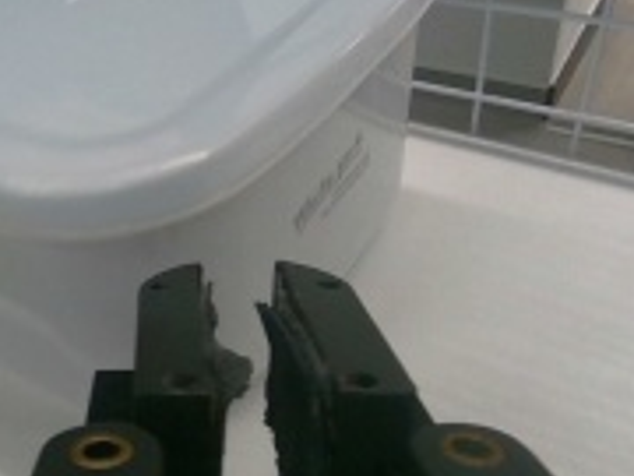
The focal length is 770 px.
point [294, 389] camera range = 9 centimeters
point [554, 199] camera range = 20 centimeters
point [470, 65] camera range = 175 centimeters
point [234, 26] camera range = 13 centimeters
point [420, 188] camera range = 20 centimeters
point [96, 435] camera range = 7 centimeters
